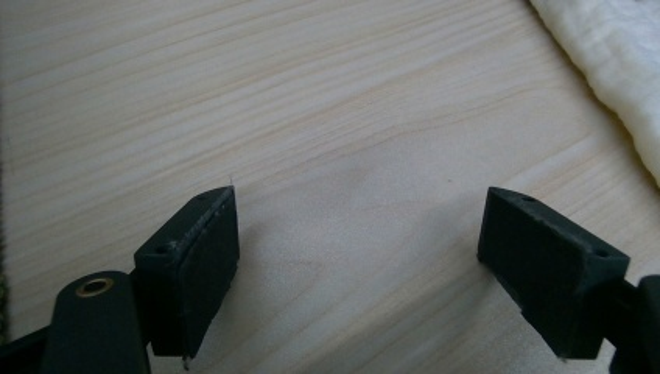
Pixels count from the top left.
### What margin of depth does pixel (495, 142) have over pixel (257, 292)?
Around 0.026 metres deeper.

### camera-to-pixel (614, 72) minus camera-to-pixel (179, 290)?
Roughly 0.069 metres farther from the camera.

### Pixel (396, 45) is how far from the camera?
Maybe 0.151 metres.

